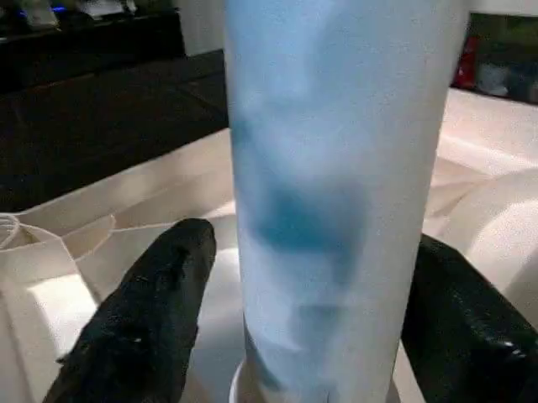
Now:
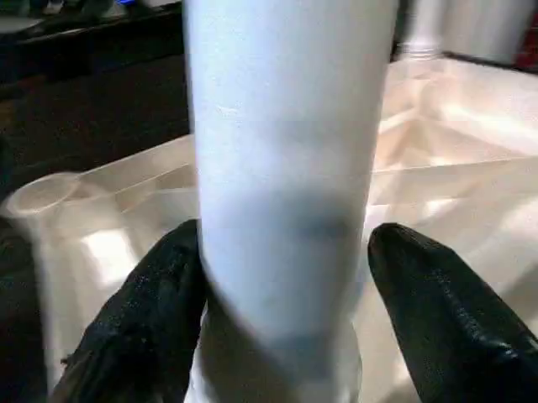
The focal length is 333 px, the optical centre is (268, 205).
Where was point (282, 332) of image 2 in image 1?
out of view
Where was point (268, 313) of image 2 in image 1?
out of view
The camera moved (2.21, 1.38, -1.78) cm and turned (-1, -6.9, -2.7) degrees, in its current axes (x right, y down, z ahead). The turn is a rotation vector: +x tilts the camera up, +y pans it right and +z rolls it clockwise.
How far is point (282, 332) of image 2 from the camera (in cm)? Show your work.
Same point in image 1: out of view, so can't triangulate
Depth by eye ≈ 7.5 cm
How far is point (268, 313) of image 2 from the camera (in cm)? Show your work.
Same point in image 1: out of view, so can't triangulate
Depth by eye ≈ 7.4 cm
